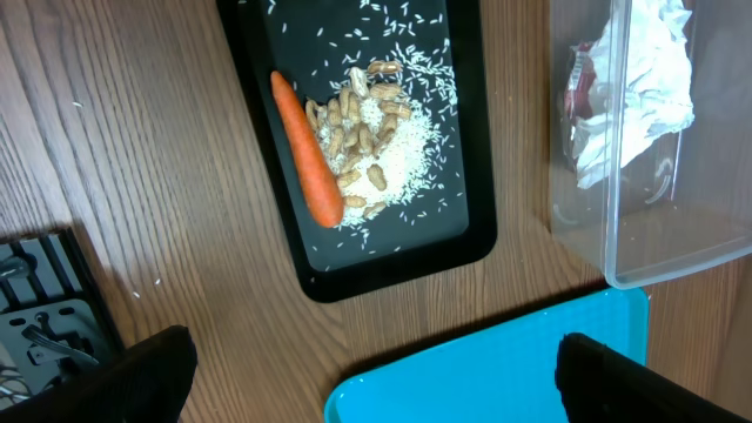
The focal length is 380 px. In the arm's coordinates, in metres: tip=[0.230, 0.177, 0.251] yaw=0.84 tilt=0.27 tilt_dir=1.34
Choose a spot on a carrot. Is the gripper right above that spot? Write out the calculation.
Carrot: pixel (322, 194)
Where the gripper would land: (307, 163)
Offset right in the image ~ 0.011 m
Offset up in the image ~ -0.027 m
Image right, in the arm's axes = (cos(yaw), sin(yaw)) = (cos(0.84), sin(0.84)) = (0.667, 0.745)
Image up, in the arm's axes = (-sin(yaw), cos(yaw)) = (-0.745, 0.667)
Move = offset right * image right + offset up * image up = 0.011 * (0.667, 0.745) + (-0.027) * (-0.745, 0.667) = (0.027, -0.010) m
New position = tip + move = (0.230, 0.177) + (0.027, -0.010) = (0.257, 0.167) m
Distance to move = sqrt(0.027**2 + (-0.010)**2) = 0.029 m
Lined up (within 0.02 m)? 0.029 >= 0.02, so no
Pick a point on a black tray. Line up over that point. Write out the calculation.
Black tray: pixel (346, 268)
Where the gripper would land: (307, 163)
Offset right in the image ~ 0.033 m
Offset up in the image ~ -0.112 m
Image right, in the arm's axes = (cos(yaw), sin(yaw)) = (cos(0.84), sin(0.84)) = (0.667, 0.745)
Image up, in the arm's axes = (-sin(yaw), cos(yaw)) = (-0.745, 0.667)
Move = offset right * image right + offset up * image up = 0.033 * (0.667, 0.745) + (-0.112) * (-0.745, 0.667) = (0.105, -0.050) m
New position = tip + move = (0.230, 0.177) + (0.105, -0.050) = (0.335, 0.127) m
Distance to move = sqrt(0.105**2 + (-0.050)**2) = 0.116 m
Lined up to begin with (within 0.02 m)? 0.116 >= 0.02, so no
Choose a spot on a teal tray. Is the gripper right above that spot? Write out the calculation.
Teal tray: pixel (478, 380)
Where the gripper would land: (307, 163)
Offset right in the image ~ 0.194 m
Offset up in the image ~ -0.280 m
Image right, in the arm's axes = (cos(yaw), sin(yaw)) = (cos(0.84), sin(0.84)) = (0.667, 0.745)
Image up, in the arm's axes = (-sin(yaw), cos(yaw)) = (-0.745, 0.667)
Move = offset right * image right + offset up * image up = 0.194 * (0.667, 0.745) + (-0.280) * (-0.745, 0.667) = (0.338, -0.042) m
New position = tip + move = (0.230, 0.177) + (0.338, -0.042) = (0.568, 0.135) m
Distance to move = sqrt(0.338**2 + (-0.042)**2) = 0.341 m
Lined up (within 0.02 m)? 0.341 >= 0.02, so no
